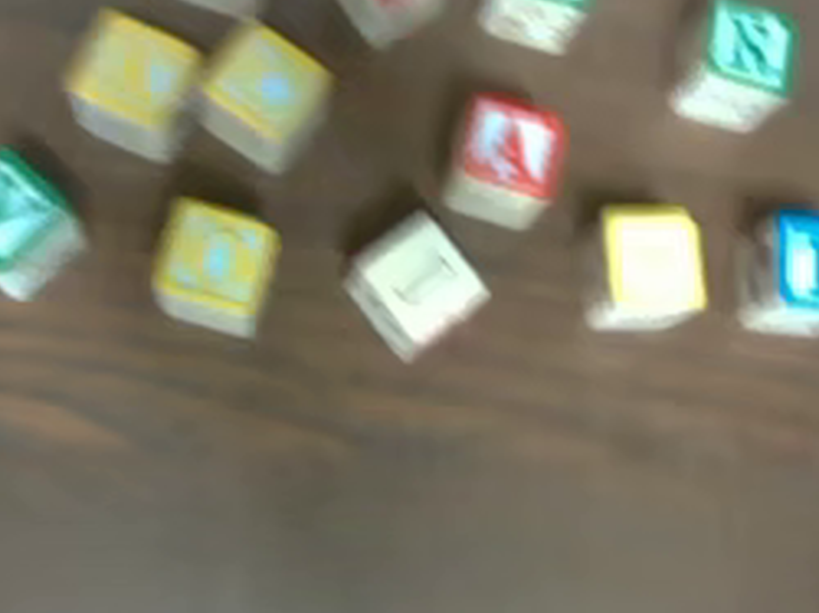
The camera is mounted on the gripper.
[request] Not the length, the width: how wide is the yellow-faced cube at (139, 67)?
[reply] 3.6 cm
[request] what depth is the yellow-faced cube at (139, 67) at
[reply] 33.1 cm
